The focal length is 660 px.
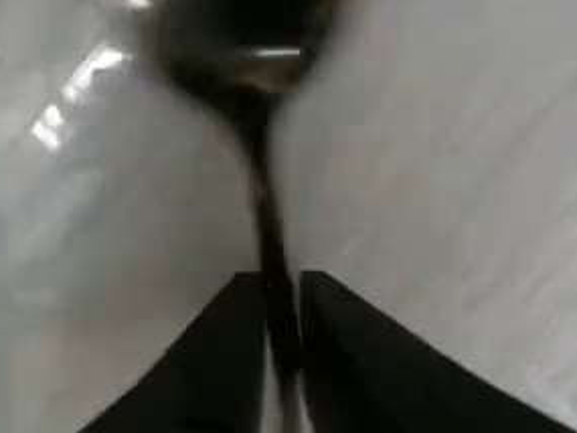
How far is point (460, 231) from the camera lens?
10.5 cm

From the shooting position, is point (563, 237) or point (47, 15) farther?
point (563, 237)

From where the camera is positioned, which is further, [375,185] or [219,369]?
[375,185]

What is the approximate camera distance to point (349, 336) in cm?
8.2

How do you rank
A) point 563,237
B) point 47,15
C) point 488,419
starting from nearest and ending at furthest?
point 488,419 < point 47,15 < point 563,237

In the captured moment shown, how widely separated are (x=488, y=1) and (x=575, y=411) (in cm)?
6.8

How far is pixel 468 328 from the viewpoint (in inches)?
4.22

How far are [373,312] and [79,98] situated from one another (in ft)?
0.161

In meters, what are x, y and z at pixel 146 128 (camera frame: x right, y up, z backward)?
(-0.020, 0.012, -0.089)

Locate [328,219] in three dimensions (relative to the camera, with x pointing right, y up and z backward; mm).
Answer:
(6, 0, -96)

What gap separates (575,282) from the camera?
0.361ft

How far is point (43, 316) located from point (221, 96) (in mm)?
40

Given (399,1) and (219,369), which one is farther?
(399,1)

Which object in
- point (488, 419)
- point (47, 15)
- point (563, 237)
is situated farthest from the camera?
point (563, 237)

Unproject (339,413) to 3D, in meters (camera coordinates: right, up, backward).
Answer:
(0.006, -0.025, -0.084)

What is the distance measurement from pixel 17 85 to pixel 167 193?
25 millimetres

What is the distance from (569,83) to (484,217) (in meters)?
0.025

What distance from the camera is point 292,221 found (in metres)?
0.095

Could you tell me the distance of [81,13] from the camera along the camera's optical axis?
0.086 m

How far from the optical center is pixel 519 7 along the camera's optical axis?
10.2cm

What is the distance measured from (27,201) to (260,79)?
36mm

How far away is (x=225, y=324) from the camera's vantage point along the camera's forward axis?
84 mm

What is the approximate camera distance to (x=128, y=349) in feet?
0.306
